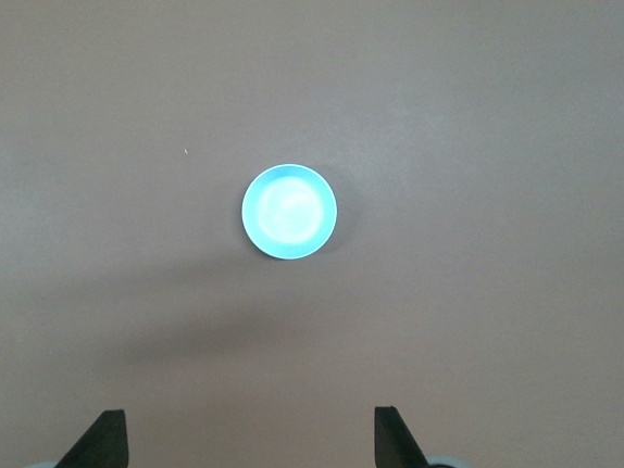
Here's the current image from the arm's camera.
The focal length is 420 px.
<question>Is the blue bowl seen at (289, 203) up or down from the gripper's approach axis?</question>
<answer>Up.</answer>
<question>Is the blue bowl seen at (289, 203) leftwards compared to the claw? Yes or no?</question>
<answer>No.</answer>
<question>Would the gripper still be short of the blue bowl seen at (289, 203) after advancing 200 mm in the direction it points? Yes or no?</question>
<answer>Yes.</answer>
